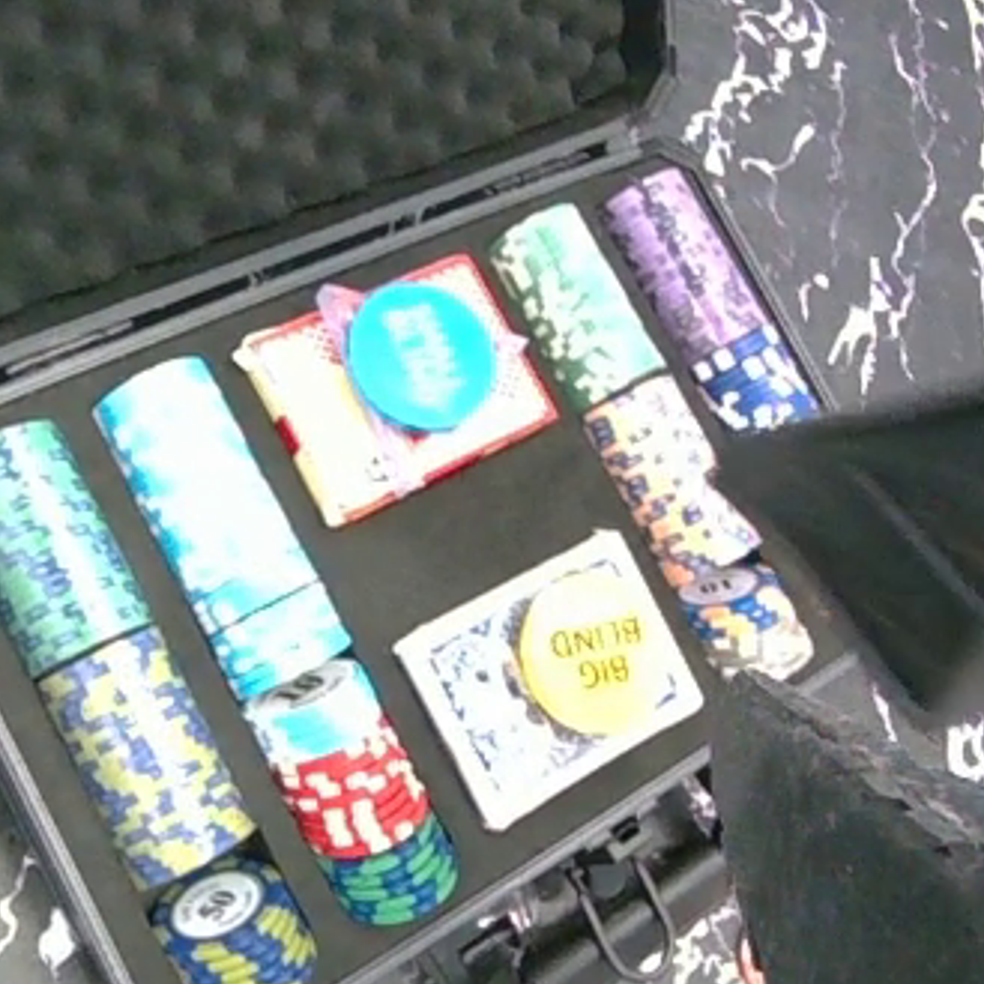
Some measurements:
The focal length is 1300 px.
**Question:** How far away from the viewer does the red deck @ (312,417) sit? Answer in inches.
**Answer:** 16.1

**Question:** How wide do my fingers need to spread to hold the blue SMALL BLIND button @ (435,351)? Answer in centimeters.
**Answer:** 4.9

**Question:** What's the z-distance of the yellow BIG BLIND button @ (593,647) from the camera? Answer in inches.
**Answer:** 16.0

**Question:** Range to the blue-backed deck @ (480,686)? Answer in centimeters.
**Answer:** 40.7

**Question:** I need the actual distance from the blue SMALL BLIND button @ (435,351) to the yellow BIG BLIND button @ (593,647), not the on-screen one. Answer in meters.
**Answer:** 0.106

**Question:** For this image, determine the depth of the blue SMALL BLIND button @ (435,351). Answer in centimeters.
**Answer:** 41.1

